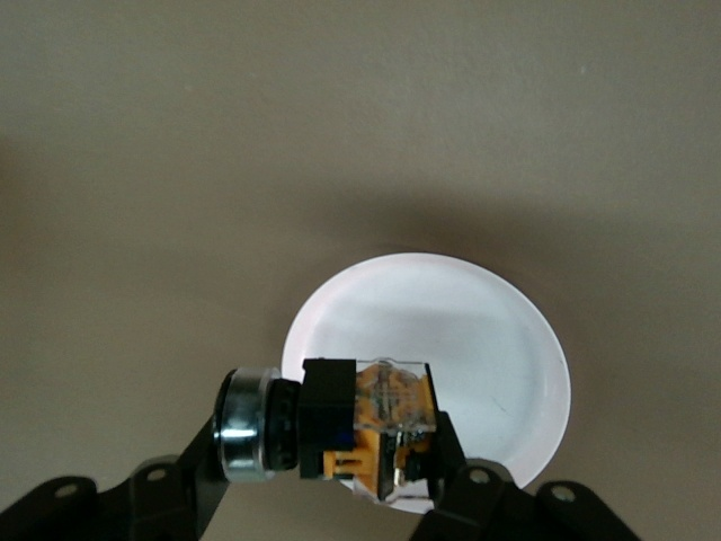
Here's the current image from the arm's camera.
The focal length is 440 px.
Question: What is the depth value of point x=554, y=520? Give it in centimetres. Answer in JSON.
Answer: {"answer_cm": 9.6}

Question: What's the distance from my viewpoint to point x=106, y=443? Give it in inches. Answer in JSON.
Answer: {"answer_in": 15.0}

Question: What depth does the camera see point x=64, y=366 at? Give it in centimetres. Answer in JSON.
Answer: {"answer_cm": 37.2}

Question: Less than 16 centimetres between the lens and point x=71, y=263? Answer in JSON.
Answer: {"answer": false}

